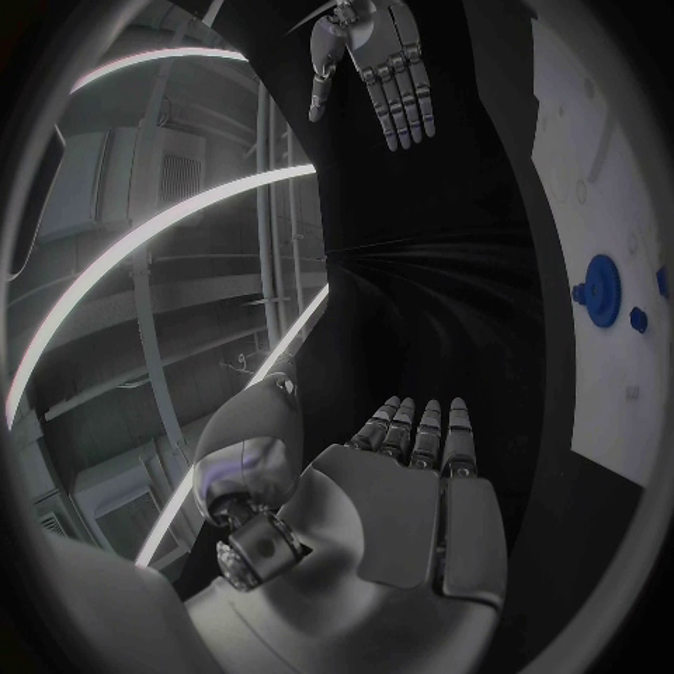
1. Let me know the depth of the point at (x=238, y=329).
2.30 m
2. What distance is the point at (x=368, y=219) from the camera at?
1.30 m
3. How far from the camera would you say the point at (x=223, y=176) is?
1.90 m
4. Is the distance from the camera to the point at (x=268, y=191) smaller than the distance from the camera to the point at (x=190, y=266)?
No
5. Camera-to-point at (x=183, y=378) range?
1.91 m
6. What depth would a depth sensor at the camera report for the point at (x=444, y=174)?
0.83 m
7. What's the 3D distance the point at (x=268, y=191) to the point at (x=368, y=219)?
1.52 m
